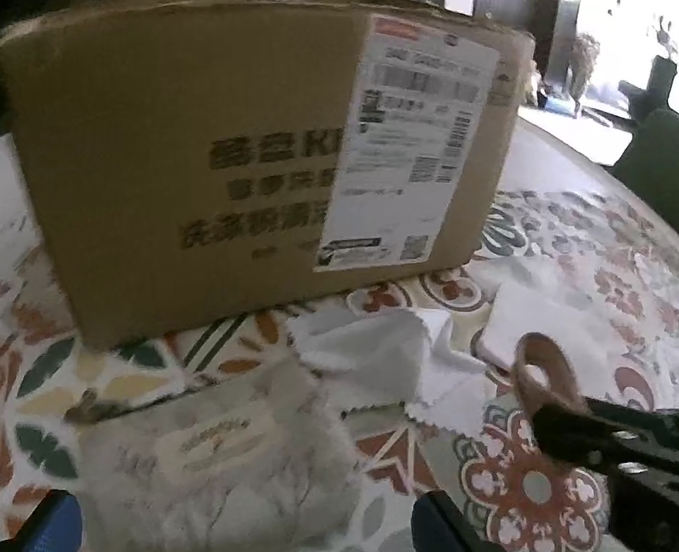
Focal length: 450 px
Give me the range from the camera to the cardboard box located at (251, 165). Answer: About 174 mm.
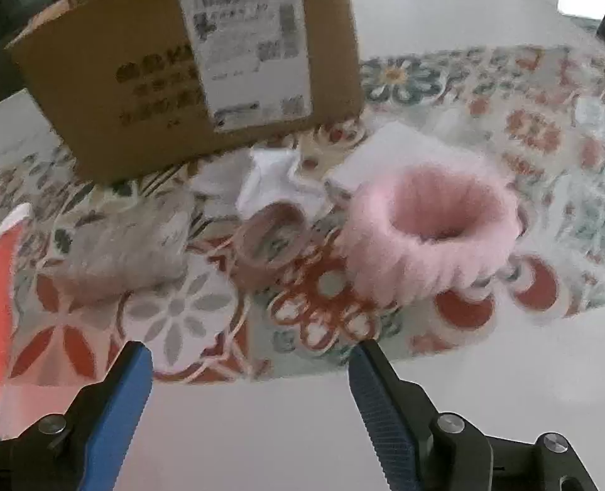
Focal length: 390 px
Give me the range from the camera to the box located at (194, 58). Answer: About 227 mm.
